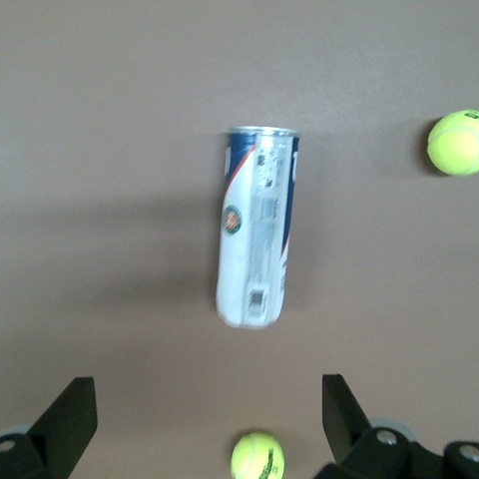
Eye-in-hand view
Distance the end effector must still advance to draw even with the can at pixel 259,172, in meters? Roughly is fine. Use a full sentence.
Depth-wise, along the approach, the can at pixel 259,172 lies in front of the fingers by 0.23 meters.
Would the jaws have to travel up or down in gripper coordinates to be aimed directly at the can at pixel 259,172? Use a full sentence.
In gripper coordinates, pointing straight at the can at pixel 259,172 requires the gripper to move up.
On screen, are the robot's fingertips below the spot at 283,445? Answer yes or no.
No.
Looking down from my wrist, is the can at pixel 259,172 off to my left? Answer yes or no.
No
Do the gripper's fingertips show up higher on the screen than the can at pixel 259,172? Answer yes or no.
No.
